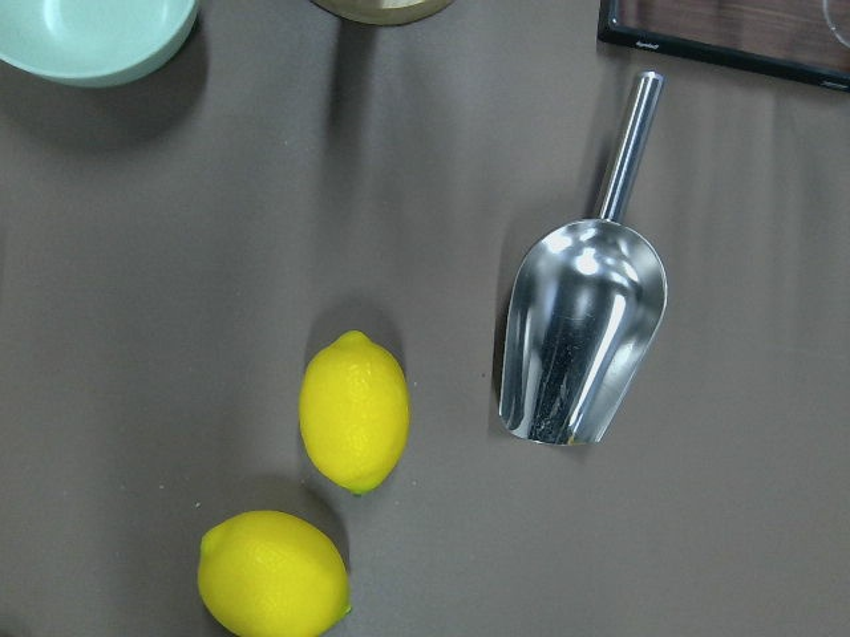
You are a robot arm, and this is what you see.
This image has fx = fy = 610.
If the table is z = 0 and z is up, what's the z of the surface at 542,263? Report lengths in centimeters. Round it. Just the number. 4
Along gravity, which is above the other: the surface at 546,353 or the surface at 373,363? surface at 373,363
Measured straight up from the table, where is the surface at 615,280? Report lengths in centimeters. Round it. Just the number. 3
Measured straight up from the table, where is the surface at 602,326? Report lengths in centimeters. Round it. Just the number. 3
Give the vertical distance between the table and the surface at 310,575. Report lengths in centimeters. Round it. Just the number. 6
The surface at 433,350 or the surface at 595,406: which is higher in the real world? surface at 595,406
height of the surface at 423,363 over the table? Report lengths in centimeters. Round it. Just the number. 0
